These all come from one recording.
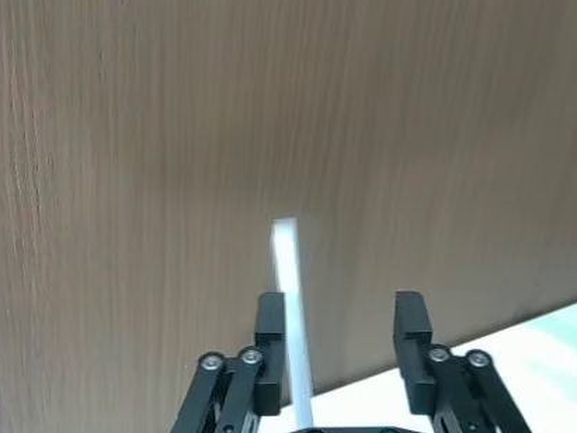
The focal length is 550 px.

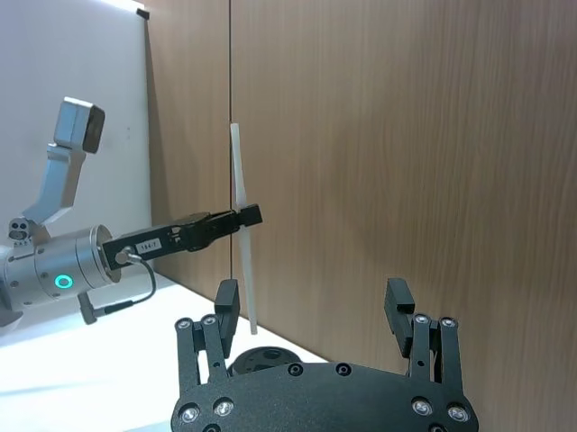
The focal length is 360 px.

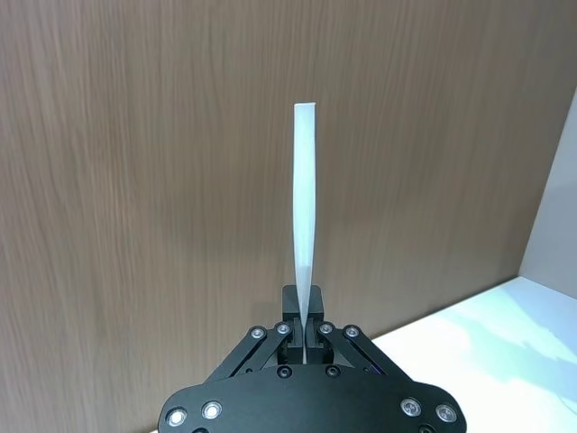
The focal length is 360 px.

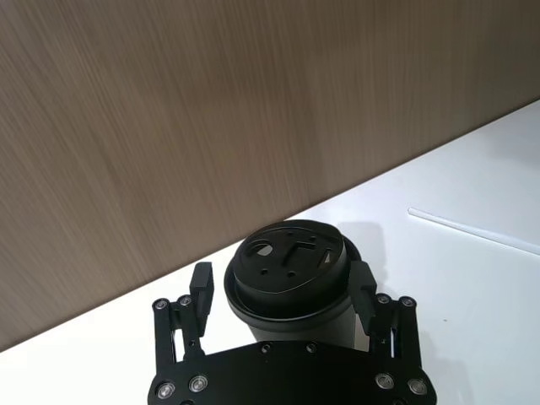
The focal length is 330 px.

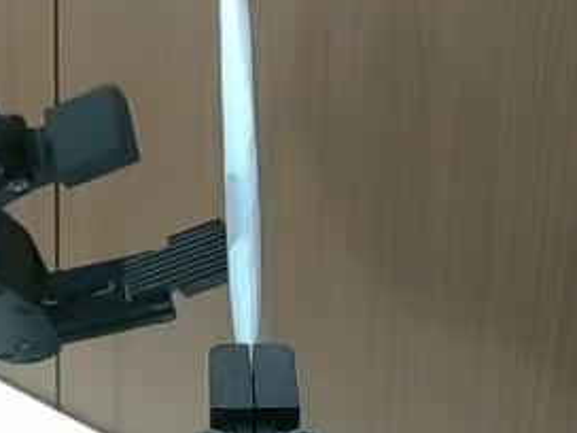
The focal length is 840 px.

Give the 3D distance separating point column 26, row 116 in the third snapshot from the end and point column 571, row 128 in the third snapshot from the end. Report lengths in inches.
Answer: 30.4 inches.
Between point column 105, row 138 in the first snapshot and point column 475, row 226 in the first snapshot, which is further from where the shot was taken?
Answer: Point column 475, row 226 in the first snapshot.
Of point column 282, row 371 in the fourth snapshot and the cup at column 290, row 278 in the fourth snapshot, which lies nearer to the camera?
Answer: Point column 282, row 371 in the fourth snapshot.
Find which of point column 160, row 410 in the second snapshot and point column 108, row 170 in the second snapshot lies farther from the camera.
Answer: Point column 108, row 170 in the second snapshot.
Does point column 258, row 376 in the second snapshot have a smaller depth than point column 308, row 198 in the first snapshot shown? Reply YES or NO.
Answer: YES.
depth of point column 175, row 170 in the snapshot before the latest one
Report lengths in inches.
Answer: 14.0 inches.
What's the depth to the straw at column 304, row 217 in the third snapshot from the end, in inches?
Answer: 6.0 inches.
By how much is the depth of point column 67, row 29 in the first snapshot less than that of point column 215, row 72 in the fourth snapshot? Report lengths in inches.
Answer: 3.5 inches.
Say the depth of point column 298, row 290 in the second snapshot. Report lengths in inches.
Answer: 23.3 inches.
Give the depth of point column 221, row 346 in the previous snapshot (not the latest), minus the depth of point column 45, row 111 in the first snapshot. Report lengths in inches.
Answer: 1.6 inches.
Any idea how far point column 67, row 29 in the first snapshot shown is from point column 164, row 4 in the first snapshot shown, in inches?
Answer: 1.8 inches.
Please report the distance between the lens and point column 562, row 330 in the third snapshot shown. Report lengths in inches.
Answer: 22.2 inches.
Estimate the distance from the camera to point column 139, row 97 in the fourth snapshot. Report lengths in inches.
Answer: 12.3 inches.
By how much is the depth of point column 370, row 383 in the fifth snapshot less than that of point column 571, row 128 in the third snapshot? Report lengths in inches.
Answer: 3.8 inches.
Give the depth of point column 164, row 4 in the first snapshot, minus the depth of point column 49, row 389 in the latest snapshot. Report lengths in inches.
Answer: -18.2 inches.
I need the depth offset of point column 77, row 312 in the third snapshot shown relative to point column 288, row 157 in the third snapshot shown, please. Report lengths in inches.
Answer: -2.4 inches.
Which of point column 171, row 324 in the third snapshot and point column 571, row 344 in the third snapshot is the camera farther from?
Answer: Point column 571, row 344 in the third snapshot.
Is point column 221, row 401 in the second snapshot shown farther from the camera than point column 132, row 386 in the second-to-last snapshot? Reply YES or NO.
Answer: NO.
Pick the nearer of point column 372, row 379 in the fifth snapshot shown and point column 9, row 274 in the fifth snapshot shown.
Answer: Point column 9, row 274 in the fifth snapshot shown.
